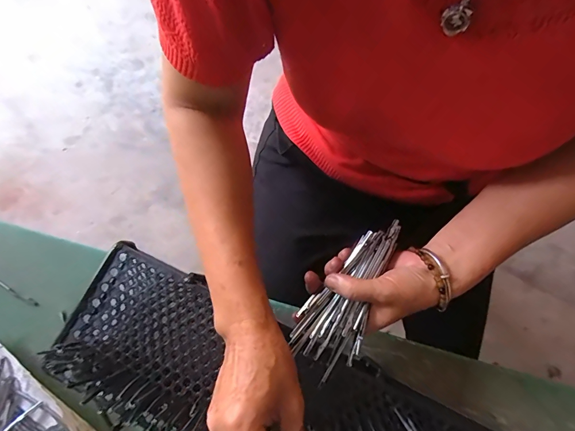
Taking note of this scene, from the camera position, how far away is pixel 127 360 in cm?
34.7

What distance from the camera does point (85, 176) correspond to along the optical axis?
3.589 ft

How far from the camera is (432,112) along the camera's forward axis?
282mm

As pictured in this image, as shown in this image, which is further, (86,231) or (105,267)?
(86,231)

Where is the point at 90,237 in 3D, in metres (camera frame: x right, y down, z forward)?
(-0.605, 0.066, 1.053)

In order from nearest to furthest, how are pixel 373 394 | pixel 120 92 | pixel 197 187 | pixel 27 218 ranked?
1. pixel 197 187
2. pixel 373 394
3. pixel 27 218
4. pixel 120 92

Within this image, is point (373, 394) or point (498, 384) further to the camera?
point (498, 384)

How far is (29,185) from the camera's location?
1081 millimetres

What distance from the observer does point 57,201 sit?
1.070 meters

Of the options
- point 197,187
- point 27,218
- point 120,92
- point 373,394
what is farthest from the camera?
point 120,92

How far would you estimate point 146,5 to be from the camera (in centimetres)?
123.2

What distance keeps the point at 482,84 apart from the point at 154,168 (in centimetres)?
105.0

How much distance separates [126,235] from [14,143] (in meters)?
0.488

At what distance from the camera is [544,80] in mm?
229

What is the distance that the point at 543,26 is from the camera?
0.200 metres

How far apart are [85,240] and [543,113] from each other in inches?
45.03

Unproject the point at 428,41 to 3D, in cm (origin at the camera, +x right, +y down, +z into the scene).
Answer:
(9.5, -11.7, 23.1)

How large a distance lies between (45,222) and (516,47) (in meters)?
1.212

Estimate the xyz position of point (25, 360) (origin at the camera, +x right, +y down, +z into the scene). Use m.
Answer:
(-0.314, 0.173, 0.410)

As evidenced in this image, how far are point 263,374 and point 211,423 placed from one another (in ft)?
0.153

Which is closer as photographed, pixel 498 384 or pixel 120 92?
pixel 498 384

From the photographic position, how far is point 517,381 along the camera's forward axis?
1.408 ft

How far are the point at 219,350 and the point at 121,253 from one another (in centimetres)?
14.5
